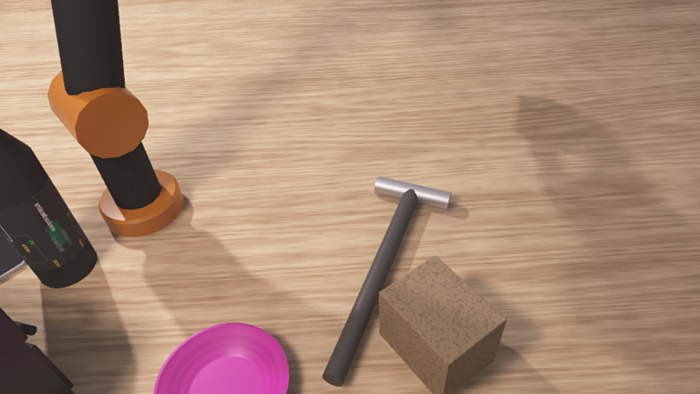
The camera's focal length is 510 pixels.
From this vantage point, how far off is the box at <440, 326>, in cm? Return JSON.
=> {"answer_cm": 51.5}
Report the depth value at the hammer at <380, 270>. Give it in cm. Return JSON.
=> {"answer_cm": 64.4}
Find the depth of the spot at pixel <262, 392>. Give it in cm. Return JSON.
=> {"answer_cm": 56.1}
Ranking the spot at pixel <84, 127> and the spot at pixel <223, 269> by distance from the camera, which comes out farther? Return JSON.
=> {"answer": "spot at pixel <223, 269>"}
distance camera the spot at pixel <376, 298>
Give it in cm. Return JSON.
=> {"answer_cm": 62.2}
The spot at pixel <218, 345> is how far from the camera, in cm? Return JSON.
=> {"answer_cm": 59.5}
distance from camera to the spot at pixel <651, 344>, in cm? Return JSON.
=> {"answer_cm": 58.3}
